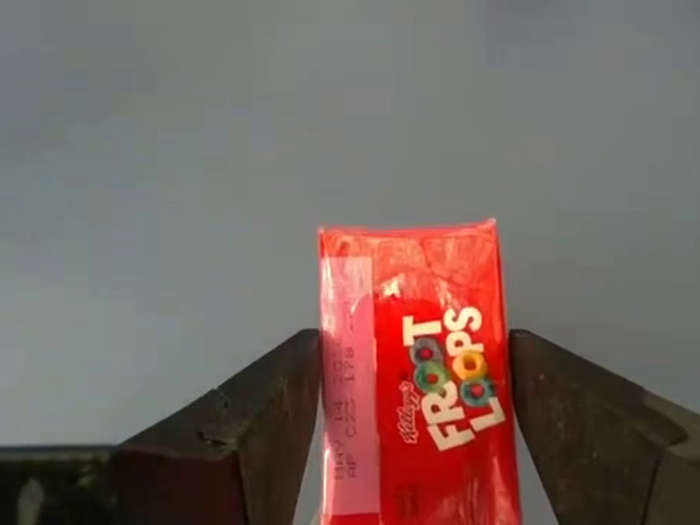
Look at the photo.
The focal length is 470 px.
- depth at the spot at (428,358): 3.8 in
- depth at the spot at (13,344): 9.2 in
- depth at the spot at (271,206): 9.2 in
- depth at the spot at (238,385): 3.0 in
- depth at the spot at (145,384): 8.7 in
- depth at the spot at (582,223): 8.5 in
